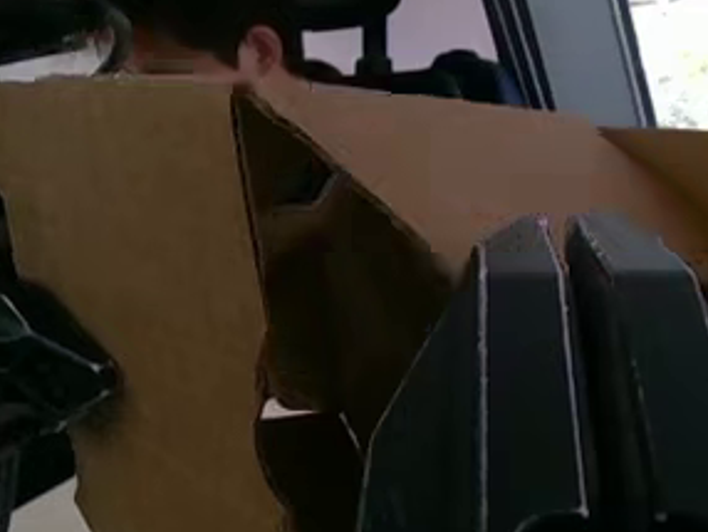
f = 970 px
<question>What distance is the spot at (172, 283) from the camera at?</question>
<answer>It's roughly 13.8 centimetres from the lens.</answer>
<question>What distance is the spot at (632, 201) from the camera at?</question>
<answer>It's roughly 12.4 centimetres from the lens.</answer>
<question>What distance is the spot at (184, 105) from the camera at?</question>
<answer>It's roughly 12.0 centimetres from the lens.</answer>
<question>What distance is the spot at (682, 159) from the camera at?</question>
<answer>It's roughly 12.8 centimetres from the lens.</answer>
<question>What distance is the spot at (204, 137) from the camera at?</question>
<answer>It's roughly 11.8 centimetres from the lens.</answer>
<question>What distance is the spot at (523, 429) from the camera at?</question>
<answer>It's roughly 6.6 centimetres from the lens.</answer>
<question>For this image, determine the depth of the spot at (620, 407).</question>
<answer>Looks like 6.8 centimetres.</answer>
